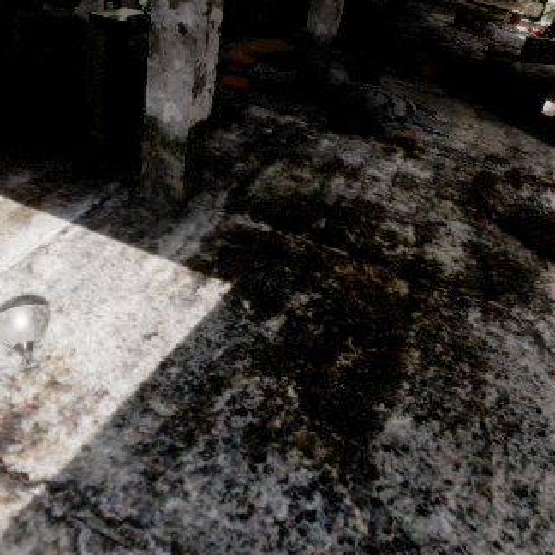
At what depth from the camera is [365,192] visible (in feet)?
24.3

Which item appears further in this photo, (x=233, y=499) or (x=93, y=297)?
(x=93, y=297)

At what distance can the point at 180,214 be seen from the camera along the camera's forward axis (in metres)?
6.17

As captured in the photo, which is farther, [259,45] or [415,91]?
[415,91]

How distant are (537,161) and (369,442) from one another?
7.12m

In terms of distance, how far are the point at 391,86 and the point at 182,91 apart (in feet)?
25.1

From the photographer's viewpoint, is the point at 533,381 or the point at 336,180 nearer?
the point at 533,381

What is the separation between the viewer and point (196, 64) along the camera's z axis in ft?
17.2

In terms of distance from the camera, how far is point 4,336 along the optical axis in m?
4.09

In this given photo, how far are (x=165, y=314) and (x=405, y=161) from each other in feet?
16.8

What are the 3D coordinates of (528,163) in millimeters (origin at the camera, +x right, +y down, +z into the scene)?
(4218, -1981, 9261)

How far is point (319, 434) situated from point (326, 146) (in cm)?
530

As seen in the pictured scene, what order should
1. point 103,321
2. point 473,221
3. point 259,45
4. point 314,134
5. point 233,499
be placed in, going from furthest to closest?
point 259,45
point 314,134
point 473,221
point 103,321
point 233,499

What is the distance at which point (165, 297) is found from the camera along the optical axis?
506 cm

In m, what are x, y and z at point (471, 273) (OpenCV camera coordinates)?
(2.13, -0.11, 6.26)

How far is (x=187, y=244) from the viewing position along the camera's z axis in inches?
227

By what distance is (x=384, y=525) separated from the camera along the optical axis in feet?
12.5

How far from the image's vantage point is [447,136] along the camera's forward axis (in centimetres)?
970

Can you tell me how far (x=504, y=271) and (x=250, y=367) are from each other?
3.40 meters

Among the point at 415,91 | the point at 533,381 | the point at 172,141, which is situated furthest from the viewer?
the point at 415,91

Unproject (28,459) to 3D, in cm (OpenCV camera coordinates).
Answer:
(-158, 111, 366)

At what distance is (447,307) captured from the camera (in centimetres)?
569

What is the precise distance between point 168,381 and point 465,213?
481 cm
